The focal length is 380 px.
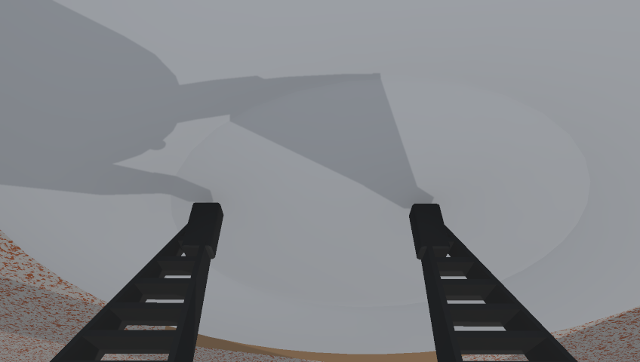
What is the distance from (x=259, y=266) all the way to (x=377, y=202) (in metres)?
0.071

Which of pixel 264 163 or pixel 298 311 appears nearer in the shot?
pixel 264 163

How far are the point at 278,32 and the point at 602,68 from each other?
70 millimetres

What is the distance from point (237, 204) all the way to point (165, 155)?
32mm

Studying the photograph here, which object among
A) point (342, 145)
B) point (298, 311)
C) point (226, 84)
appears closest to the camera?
point (226, 84)

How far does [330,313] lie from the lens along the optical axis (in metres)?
0.215

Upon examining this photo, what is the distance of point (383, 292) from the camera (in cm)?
19.5

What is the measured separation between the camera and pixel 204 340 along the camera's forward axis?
283 millimetres

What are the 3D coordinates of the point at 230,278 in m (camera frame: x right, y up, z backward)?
(-0.044, -0.048, -0.186)

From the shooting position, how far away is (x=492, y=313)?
4.15 inches

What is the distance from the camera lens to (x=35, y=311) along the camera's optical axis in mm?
242

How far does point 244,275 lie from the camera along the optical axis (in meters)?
0.183

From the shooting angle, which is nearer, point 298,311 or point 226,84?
point 226,84

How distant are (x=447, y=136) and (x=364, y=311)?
137 mm

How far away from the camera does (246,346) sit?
11.56 inches

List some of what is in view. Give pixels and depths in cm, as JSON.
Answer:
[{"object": "plate", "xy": [328, 154], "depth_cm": 11.4}]

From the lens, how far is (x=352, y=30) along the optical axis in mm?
78

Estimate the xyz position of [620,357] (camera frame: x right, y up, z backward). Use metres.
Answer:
(0.234, -0.137, -0.297)
